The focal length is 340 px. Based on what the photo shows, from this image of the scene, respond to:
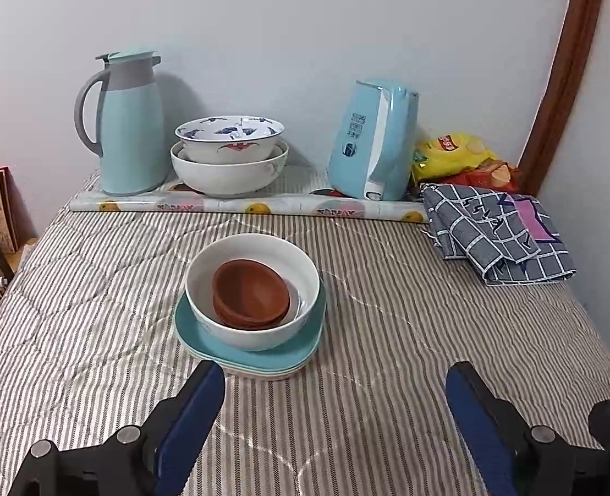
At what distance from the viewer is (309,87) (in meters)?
0.590

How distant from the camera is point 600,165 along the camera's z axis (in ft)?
1.591

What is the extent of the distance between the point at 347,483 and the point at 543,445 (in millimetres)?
221

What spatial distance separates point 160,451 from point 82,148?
0.739m

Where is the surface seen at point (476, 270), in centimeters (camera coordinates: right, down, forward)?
(25.9, 3.1, 46.7)

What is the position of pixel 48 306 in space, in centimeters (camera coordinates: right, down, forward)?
(-32.1, 6.4, 32.6)

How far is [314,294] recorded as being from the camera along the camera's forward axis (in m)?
0.299

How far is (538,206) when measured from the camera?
538mm

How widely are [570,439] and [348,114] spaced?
566 millimetres

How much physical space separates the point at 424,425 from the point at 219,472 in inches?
7.45

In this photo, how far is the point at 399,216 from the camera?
52.9cm

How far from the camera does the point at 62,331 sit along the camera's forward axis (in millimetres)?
304

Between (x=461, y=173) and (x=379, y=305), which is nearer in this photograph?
(x=379, y=305)

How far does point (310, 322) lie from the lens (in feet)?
1.030

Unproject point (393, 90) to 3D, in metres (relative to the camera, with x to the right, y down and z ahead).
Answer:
(0.120, -0.227, 0.434)

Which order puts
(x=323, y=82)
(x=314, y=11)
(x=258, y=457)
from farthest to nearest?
(x=323, y=82), (x=314, y=11), (x=258, y=457)

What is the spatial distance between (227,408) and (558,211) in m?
0.781

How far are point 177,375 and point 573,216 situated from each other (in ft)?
2.606

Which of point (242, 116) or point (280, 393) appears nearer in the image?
point (280, 393)

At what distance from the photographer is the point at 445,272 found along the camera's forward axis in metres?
0.455

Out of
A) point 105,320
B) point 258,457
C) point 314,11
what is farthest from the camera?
point 314,11

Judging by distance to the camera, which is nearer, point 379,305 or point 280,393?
point 280,393

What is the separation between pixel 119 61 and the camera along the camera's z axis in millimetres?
404
